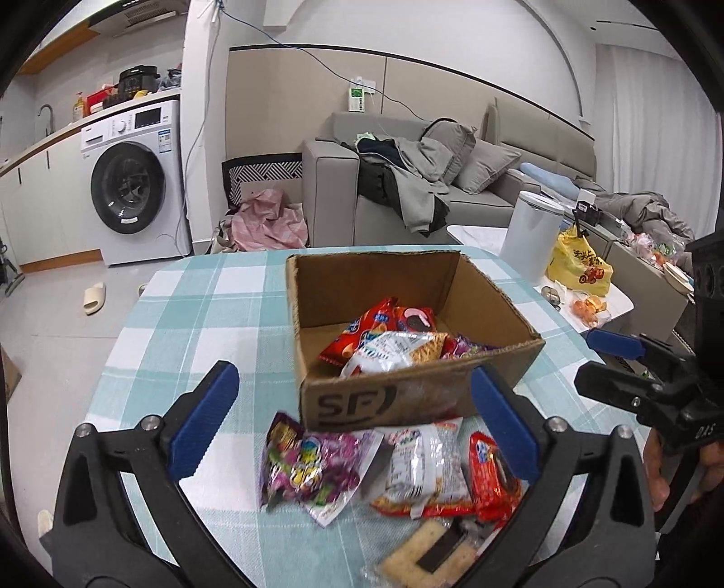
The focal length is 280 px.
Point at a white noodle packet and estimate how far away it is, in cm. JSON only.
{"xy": [394, 351], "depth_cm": 20.8}
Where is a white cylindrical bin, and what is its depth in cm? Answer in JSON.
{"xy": [532, 233], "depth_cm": 58.7}
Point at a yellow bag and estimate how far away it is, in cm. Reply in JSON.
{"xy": [579, 263], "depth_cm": 65.3}
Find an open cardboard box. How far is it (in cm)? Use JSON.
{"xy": [394, 398], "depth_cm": 17.7}
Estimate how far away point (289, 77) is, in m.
1.406
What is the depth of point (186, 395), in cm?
7.7
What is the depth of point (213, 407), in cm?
8.2
